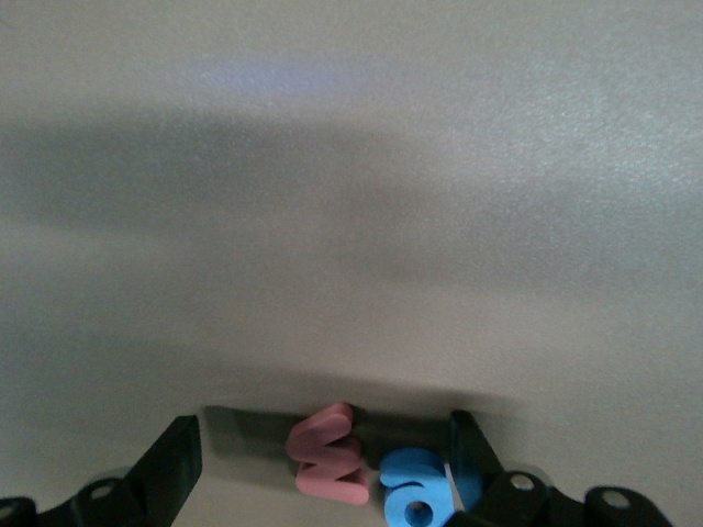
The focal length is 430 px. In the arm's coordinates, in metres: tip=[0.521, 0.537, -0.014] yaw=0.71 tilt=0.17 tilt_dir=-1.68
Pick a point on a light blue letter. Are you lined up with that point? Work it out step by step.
Light blue letter: at (416, 500)
Going straight down, the gripper lands at: (325, 419)
Offset right in the picture ≈ 0.034 m
Offset up in the picture ≈ -0.015 m
Picture right, in the arm's axes = (cos(yaw), sin(yaw)) = (cos(0.71), sin(0.71)) = (0.758, 0.652)
Picture up, in the arm's axes = (-sin(yaw), cos(yaw)) = (-0.652, 0.758)
Move = offset right * picture right + offset up * picture up = 0.034 * (0.758, 0.652) + (-0.015) * (-0.652, 0.758) = (0.036, 0.011) m
Goal = tip + move = (0.521, 0.537) + (0.036, 0.011) = (0.557, 0.548) m
Length of the move = sqrt(0.036^2 + 0.011^2) = 0.038 m
Lined up (within 0.02 m)? 0.038 >= 0.02, so no
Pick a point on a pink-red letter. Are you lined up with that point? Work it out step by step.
Pink-red letter: at (328, 466)
Going straight down, the gripper lands at: (325, 419)
Offset right in the picture ≈ 0.005 m
Offset up in the picture ≈ -0.004 m
Picture right, in the arm's axes = (cos(yaw), sin(yaw)) = (cos(0.71), sin(0.71)) = (0.758, 0.652)
Picture up, in the arm's axes = (-sin(yaw), cos(yaw)) = (-0.652, 0.758)
Move = offset right * picture right + offset up * picture up = 0.005 * (0.758, 0.652) + (-0.004) * (-0.652, 0.758) = (0.006, 0.000) m
Goal = tip + move = (0.521, 0.537) + (0.006, 0.000) = (0.527, 0.537) m
Length of the move = sqrt(0.006^2 + 0.000^2) = 0.006 m
Lined up (within 0.02 m)? 0.006 < 0.02, so yes
